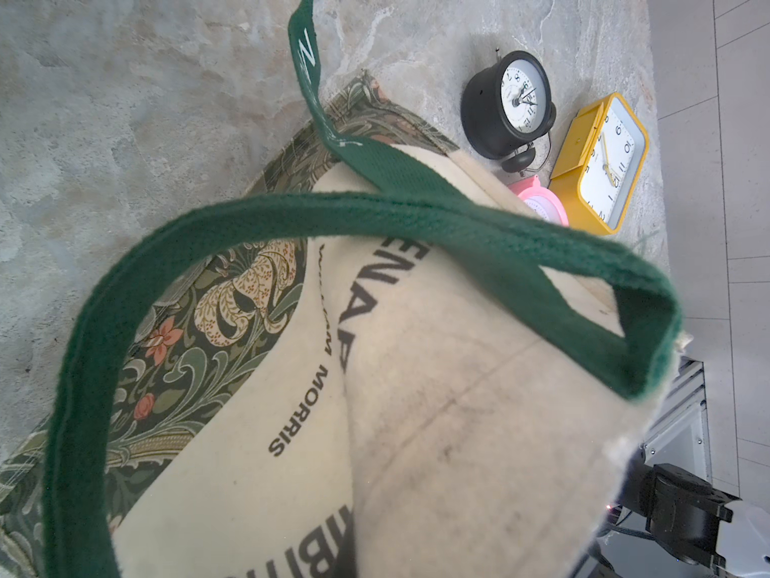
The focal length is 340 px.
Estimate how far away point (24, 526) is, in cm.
22.9
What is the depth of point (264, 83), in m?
0.283
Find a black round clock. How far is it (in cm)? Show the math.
Position in the image: (506, 97)
Edge pixels: (469, 81), (548, 131)
Apparent size = √((548 - 469)² + (131 - 81)²) = 93 px
Actual size ≈ 10.0 cm
Distance from the camera = focal length · actual size / apparent size = 340 · 10.0 / 93 = 36.6 cm
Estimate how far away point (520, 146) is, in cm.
37.9
